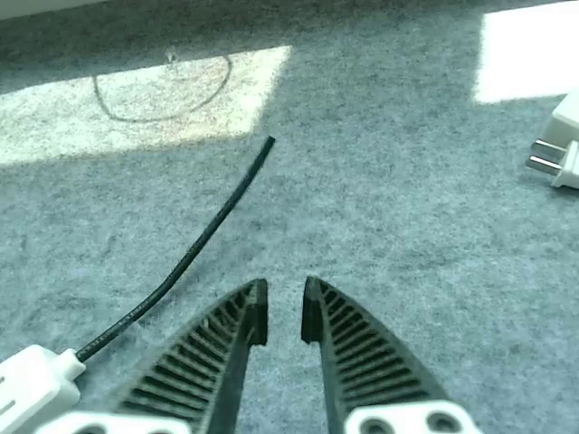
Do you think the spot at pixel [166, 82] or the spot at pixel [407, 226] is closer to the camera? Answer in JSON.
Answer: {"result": "spot at pixel [407, 226]"}
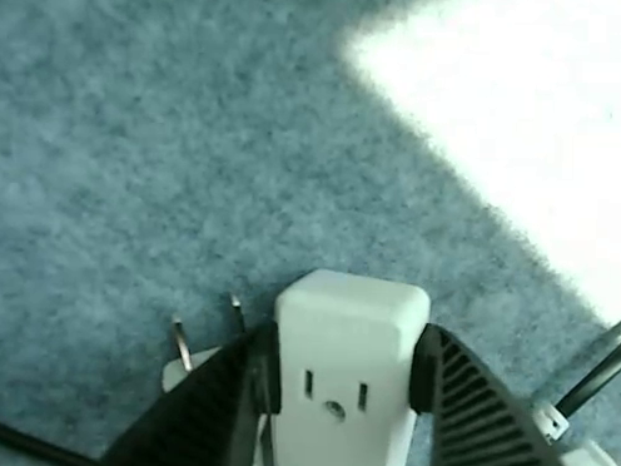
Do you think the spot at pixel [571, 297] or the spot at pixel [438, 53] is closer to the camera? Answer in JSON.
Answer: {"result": "spot at pixel [438, 53]"}
